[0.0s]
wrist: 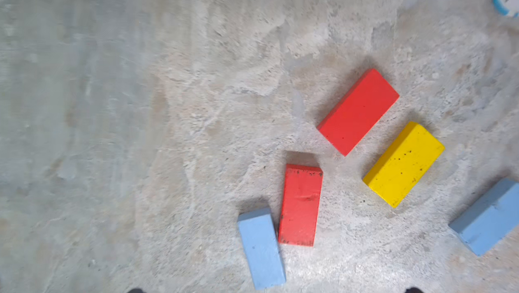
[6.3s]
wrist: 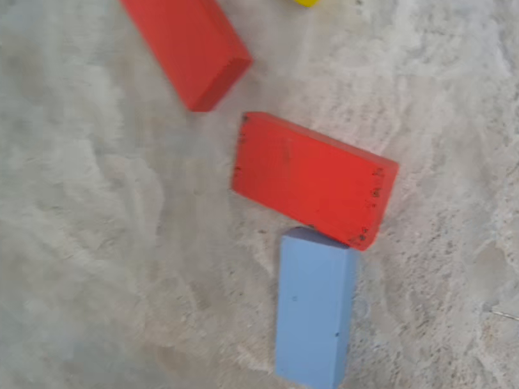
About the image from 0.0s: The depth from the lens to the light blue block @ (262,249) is 0.223 metres.
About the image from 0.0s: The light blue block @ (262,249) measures 0.028 metres across.
